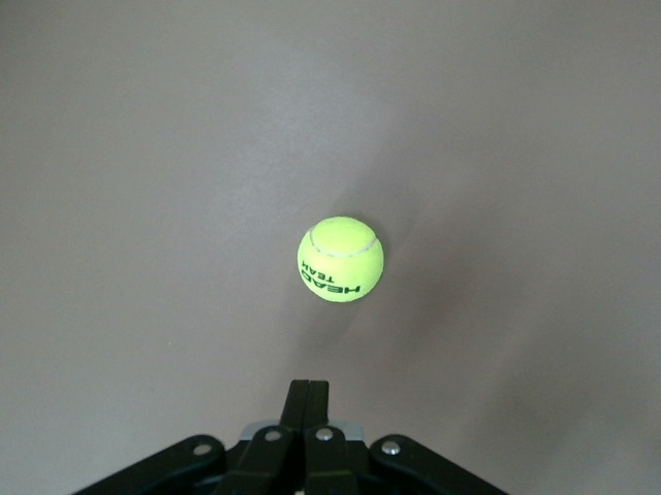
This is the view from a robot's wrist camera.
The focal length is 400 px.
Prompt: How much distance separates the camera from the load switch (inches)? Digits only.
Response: can't see any load switch

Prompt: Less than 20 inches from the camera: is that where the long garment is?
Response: no long garment visible

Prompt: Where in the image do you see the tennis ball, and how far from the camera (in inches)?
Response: 341,259, 11.3 inches

